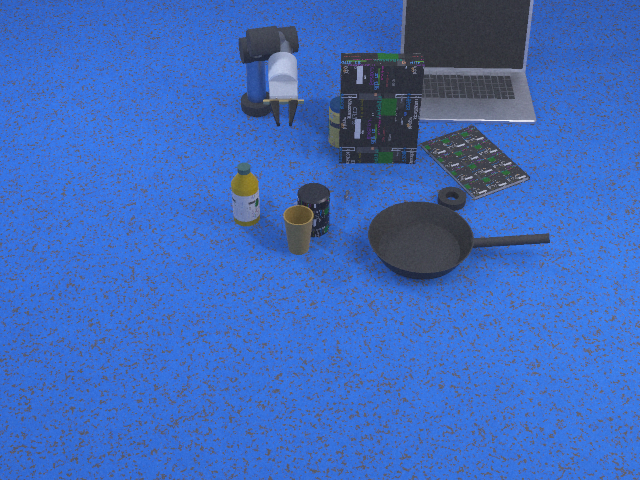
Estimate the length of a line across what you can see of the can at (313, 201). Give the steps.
Physical size ≈ 12.3 cm
Edge pixels: (313, 183), (313, 236)
Size in the image = 236 - 183 = 53 px
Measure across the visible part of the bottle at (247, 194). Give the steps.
Physical size ≈ 6.0 cm
Edge pixels: (232, 195), (258, 194)
Size in the image = sqrt((258 - 232)^2 + (195 - 194)^2) = 26 px
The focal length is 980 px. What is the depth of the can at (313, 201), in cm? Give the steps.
Distance from the camera = focal length * physical size / size in the image = 980 * 12.3 / 53 = 227.4 cm
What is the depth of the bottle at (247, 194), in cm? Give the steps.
Distance from the camera = focal length * physical size / size in the image = 980 * 6.0 / 26 = 226.2 cm
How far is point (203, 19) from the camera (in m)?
2.989
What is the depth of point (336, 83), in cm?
273.9
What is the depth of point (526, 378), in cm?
197.0
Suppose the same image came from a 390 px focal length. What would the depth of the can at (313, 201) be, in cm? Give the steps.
Distance from the camera = focal length * physical size / size in the image = 390 * 12.3 / 53 = 90.5 cm
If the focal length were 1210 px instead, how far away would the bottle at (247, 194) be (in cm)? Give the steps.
Distance from the camera = focal length * physical size / size in the image = 1210 * 6.0 / 26 = 279.2 cm
